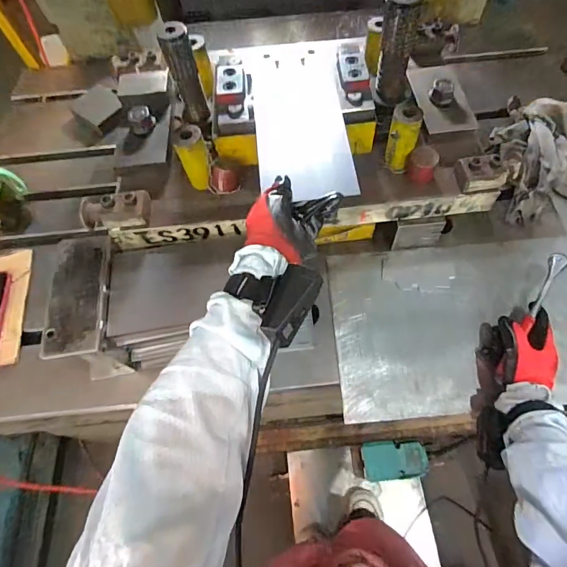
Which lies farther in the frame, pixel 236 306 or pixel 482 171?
pixel 482 171

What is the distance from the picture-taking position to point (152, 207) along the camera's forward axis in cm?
59.8

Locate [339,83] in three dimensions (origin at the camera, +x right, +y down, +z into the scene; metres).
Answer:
(0.082, -0.296, 0.550)

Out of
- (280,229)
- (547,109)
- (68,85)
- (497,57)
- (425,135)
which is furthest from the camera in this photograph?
(68,85)

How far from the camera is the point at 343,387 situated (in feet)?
1.986

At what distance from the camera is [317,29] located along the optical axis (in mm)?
1249

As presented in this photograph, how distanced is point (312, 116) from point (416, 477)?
1.155 metres

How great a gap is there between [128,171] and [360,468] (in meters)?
1.124

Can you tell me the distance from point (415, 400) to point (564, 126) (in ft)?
1.899

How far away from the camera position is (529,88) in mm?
826

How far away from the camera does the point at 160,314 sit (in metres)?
0.583

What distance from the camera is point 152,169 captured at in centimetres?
62.5

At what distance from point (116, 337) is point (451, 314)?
19.25 inches

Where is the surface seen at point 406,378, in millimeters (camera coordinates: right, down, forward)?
(181, 132, 602)

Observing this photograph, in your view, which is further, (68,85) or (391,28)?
(68,85)

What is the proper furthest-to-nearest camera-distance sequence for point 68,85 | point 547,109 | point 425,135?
point 68,85
point 547,109
point 425,135

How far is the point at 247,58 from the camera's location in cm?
59.0

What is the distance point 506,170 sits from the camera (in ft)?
1.774

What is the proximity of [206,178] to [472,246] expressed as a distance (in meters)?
0.453

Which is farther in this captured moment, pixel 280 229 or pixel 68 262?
pixel 68 262

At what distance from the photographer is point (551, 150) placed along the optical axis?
66.7 cm

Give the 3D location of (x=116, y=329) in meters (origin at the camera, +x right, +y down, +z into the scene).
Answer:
(-0.221, 0.054, 0.566)

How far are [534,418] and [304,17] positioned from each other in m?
1.379
